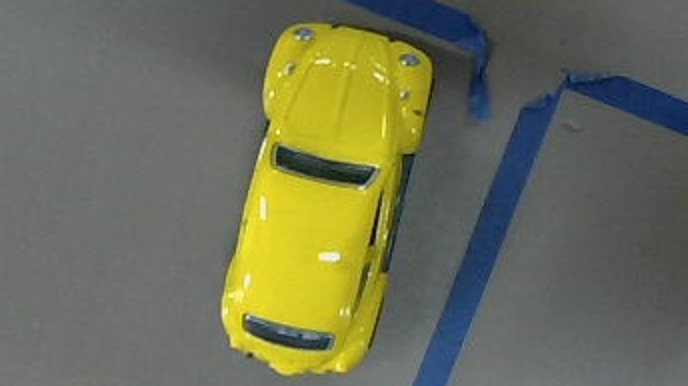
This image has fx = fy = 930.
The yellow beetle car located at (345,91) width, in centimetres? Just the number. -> 3.7
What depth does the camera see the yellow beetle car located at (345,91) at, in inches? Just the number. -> 9.1
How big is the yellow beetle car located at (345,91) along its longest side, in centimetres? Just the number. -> 8.7
